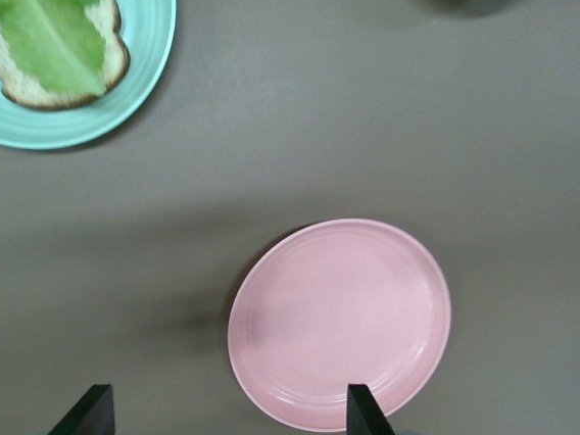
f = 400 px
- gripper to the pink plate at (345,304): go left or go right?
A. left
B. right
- B
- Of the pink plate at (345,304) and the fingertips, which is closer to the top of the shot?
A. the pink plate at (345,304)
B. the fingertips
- A
